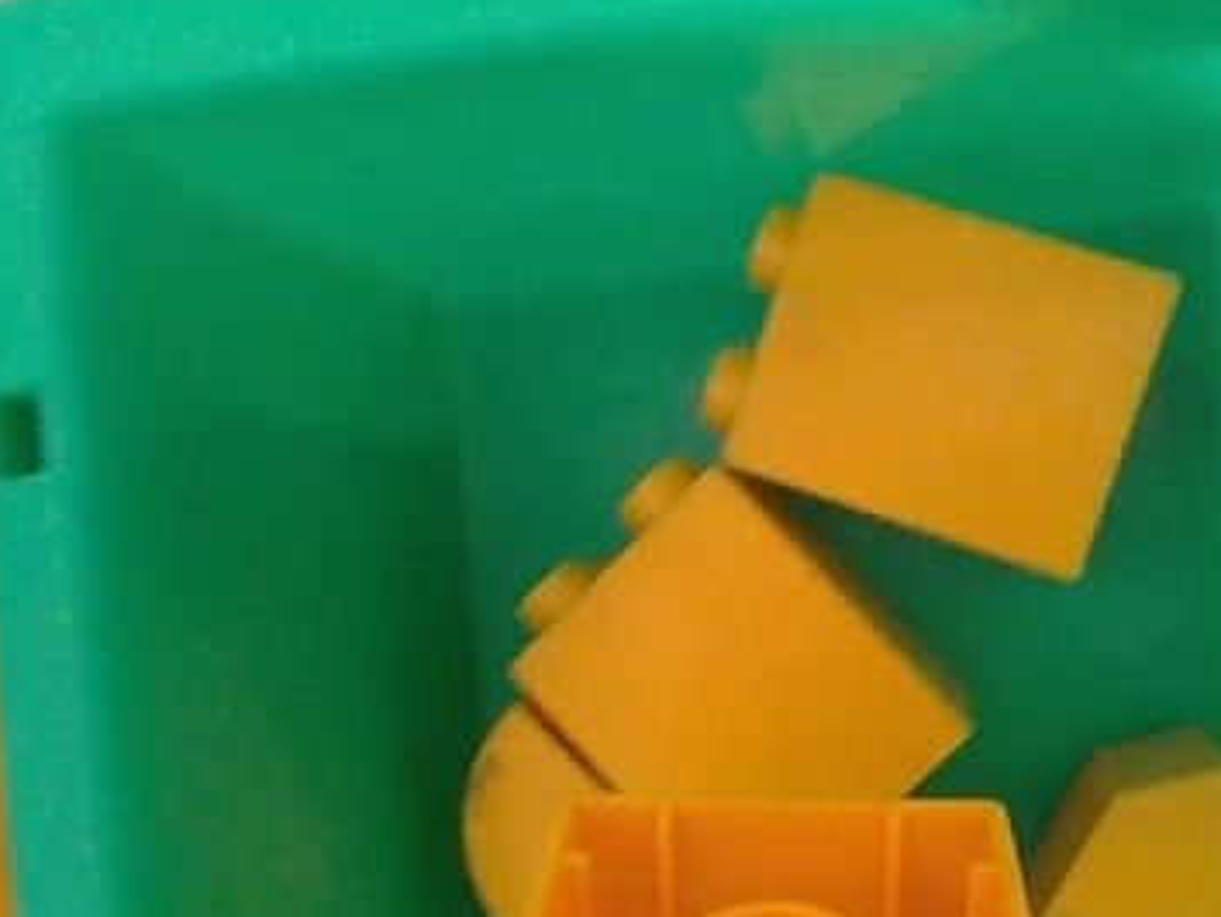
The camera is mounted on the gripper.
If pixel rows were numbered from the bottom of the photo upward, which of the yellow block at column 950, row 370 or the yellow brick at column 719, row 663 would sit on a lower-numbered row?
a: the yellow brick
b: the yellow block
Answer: a
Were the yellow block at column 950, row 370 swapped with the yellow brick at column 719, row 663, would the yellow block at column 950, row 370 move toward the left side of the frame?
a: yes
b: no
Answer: a
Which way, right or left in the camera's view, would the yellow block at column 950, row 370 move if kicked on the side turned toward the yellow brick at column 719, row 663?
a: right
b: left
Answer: a
